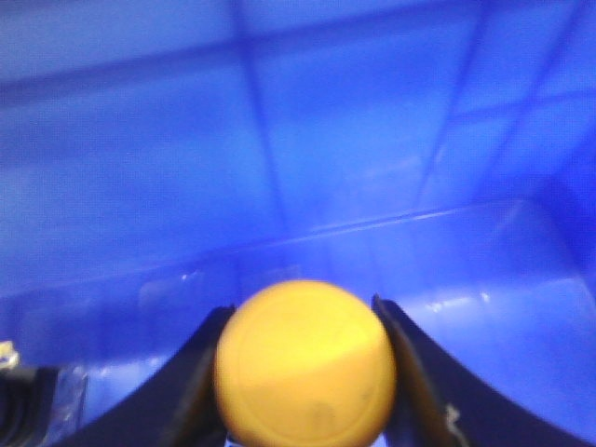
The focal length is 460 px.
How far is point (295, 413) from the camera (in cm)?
8.5
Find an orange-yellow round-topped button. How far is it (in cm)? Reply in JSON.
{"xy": [307, 372], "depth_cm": 8.8}
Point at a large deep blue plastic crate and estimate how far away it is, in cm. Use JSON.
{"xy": [203, 153], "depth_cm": 15.7}
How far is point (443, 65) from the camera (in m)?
0.142
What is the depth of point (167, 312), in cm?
22.1
